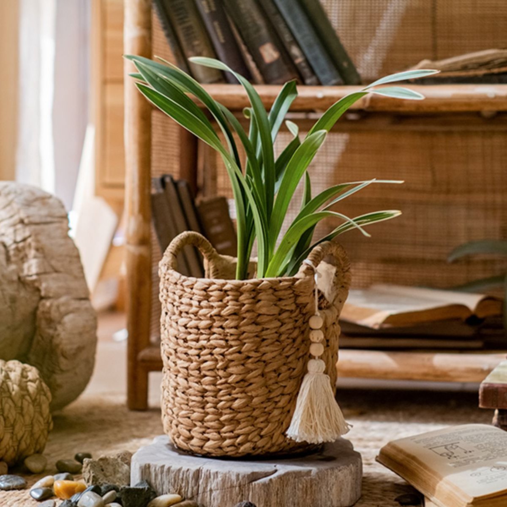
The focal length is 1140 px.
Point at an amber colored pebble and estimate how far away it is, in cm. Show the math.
Position in the image: (67, 489)
Edge pixels: (53, 489), (85, 486)
Size in pixels = sqrt((85 - 53)**2 + (489 - 486)**2) = 32 px
True size ~ 3.7 cm
Distance from the camera = focal length * true size / size in pixels = 1140 * 3.7 / 32 = 131.8 cm
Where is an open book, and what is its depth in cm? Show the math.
Position in the image: (413, 306)
Edge pixels: (344, 306), (500, 305)
Size in pixels = sqrt((500 - 344)**2 + (306 - 305)**2) = 156 px
True size ~ 24.0 cm
Distance from the camera = focal length * true size / size in pixels = 1140 * 24.0 / 156 = 175.4 cm
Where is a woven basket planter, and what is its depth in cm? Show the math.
Position in the image: (240, 349)
Edge pixels: (202, 454), (323, 243)
Size in pixels = sqrt((323 - 202)**2 + (454 - 243)**2) = 243 px
True size ~ 27.0 cm
Distance from the camera = focal length * true size / size in pixels = 1140 * 27.0 / 243 = 126.7 cm
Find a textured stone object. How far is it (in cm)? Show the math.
Position in the image: (108, 469)
Edge pixels: (83, 473), (129, 466)
Size in pixels = sqrt((129 - 83)**2 + (473 - 466)**2) = 47 px
True size ~ 5.5 cm
Distance from the camera = focal length * true size / size in pixels = 1140 * 5.5 / 47 = 133.4 cm
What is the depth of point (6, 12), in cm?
215.6
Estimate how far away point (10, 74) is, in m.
2.194
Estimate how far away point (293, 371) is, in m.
1.265
